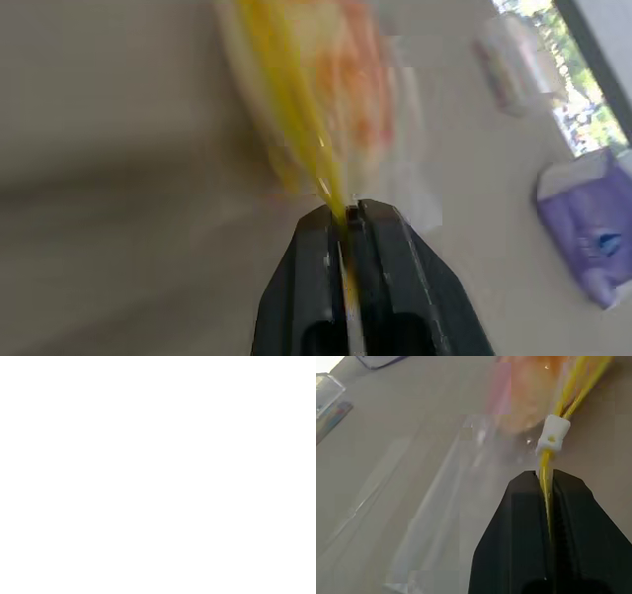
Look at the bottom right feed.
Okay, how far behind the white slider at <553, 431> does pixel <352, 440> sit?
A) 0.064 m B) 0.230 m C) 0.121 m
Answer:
B
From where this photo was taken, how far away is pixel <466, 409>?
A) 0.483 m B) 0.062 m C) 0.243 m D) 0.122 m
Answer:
C
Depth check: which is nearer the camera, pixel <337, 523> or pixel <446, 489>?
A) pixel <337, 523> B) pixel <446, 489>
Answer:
B
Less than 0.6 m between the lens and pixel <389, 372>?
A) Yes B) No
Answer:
A
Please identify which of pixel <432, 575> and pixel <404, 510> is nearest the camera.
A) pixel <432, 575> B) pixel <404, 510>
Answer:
A
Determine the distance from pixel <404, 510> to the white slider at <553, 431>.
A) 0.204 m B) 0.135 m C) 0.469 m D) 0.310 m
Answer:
B
